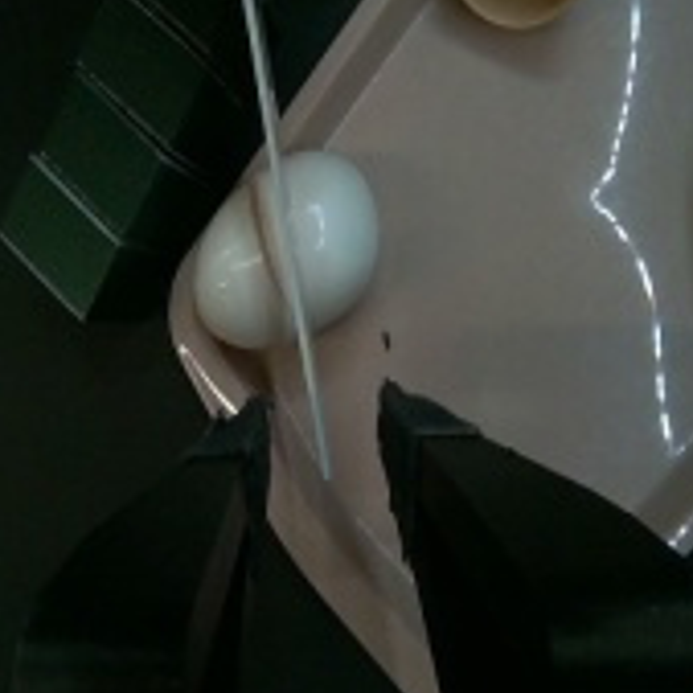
Tell me how far into the scene the tray located at (588, 235) sits, measured from the camera. Use a full sentence. The range from the camera to the tray located at (588, 235) is 8.2 inches.
Looking at this photo, what's the depth of pixel (654, 280)? Use a full sentence. The depth at pixel (654, 280) is 8.1 inches.
What depth does the camera see pixel (354, 600) at? Use a full sentence. The depth at pixel (354, 600) is 8.5 inches.
